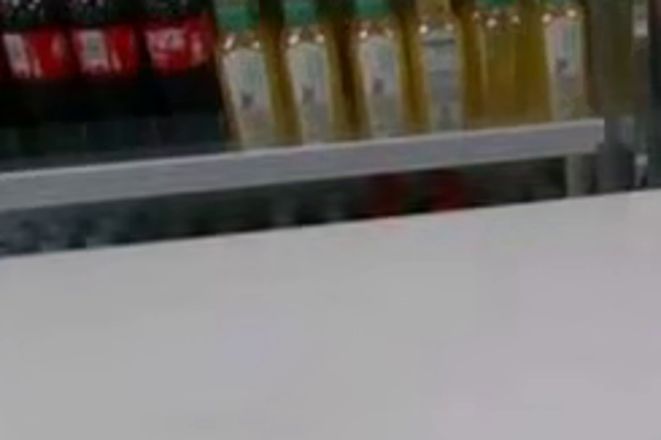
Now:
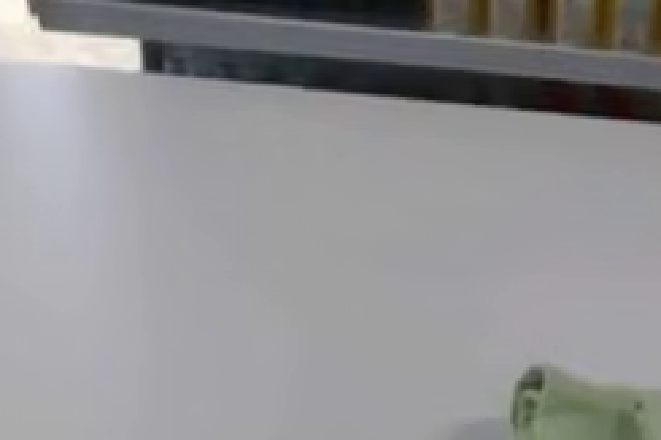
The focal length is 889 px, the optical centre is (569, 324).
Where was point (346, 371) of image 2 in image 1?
out of view
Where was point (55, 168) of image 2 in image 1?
out of view
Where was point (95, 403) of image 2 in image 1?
out of view
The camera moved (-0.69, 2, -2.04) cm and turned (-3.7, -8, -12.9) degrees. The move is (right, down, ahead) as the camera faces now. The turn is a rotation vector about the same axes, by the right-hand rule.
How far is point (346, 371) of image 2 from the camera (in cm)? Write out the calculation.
Same point in image 1: out of view, so can't triangulate
Estimated depth: about 29.1 cm
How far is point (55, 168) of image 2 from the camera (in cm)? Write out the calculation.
Same point in image 1: out of view, so can't triangulate
Estimated depth: about 38.7 cm
